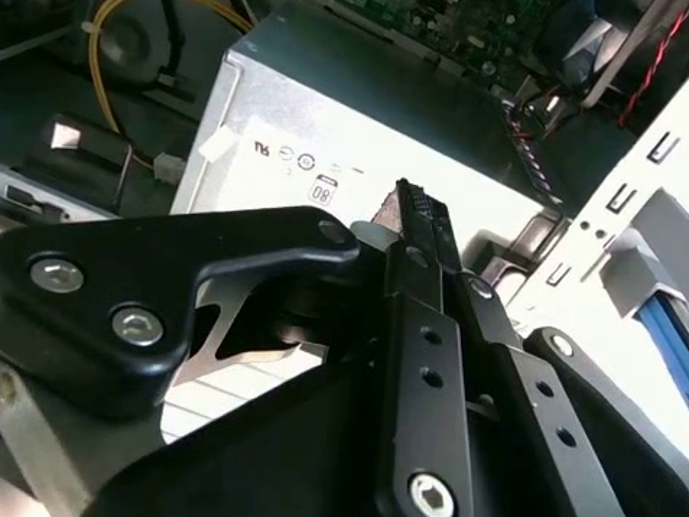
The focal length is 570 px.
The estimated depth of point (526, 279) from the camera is 22.3 cm.
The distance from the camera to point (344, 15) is 32.1 cm.
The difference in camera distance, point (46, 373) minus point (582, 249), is -14.0 cm.
